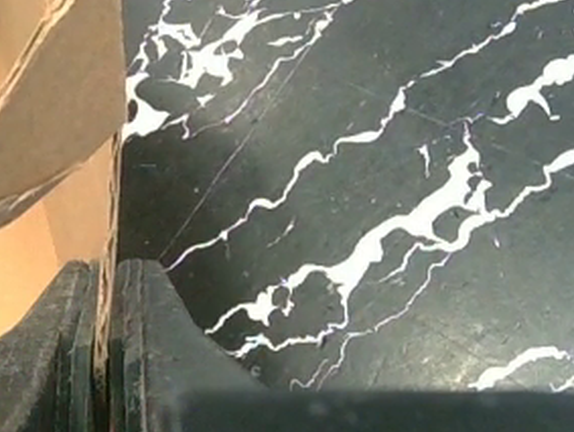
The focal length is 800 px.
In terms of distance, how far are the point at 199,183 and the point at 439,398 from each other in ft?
0.82

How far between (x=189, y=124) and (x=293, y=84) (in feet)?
0.13

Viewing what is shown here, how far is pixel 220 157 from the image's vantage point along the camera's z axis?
28.6cm

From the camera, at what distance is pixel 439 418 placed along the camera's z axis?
0.04 meters

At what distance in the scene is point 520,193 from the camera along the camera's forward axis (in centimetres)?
26.2

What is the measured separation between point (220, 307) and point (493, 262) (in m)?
0.09

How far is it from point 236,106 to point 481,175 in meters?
0.09

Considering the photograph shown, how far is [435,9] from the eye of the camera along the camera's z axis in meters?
0.29

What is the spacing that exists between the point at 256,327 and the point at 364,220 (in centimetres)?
4.9

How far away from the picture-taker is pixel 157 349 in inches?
3.85

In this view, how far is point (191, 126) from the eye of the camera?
0.29 meters

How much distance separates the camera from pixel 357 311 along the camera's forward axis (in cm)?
25.7

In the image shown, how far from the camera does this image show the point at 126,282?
12.9cm

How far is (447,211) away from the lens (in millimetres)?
264

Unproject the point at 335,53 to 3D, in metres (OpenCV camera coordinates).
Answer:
(0.017, -0.059, 0.293)

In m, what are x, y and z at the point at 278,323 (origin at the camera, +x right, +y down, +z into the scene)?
(-0.003, 0.034, 0.260)

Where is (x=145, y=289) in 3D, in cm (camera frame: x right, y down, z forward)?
(-2.2, 1.1, 12.4)

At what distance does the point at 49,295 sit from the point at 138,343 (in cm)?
2.8
